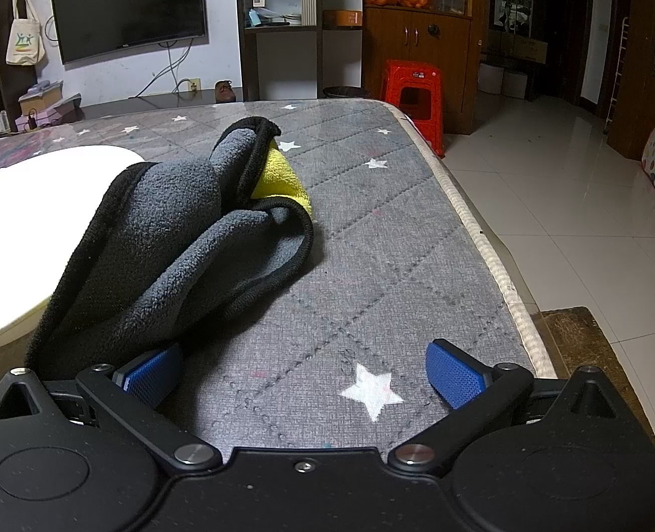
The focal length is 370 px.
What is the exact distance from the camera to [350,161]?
31.6cm

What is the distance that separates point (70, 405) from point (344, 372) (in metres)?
0.108

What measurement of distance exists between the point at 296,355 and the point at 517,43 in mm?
4254

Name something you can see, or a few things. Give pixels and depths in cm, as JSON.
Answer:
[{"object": "grey cloth", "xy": [174, 240], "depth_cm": 13.9}]

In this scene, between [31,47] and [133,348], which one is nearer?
[133,348]

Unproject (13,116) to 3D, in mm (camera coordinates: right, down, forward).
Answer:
(-2057, -969, 1675)

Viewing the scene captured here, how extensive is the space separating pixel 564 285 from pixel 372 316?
134.7 centimetres

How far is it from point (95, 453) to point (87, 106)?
2.733 metres

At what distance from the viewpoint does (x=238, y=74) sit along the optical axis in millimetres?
1980

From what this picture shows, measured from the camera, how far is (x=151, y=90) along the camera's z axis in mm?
1997

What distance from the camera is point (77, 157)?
0.244 meters

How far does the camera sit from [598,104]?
3.239 meters

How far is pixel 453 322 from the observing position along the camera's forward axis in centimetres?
17.5

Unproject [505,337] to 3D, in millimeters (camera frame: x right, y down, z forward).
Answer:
(87, 35, 166)

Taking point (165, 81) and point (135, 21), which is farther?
point (165, 81)

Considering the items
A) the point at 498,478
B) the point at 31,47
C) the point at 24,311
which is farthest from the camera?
the point at 31,47

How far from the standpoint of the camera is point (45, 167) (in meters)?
0.240

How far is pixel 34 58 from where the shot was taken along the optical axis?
1600 mm
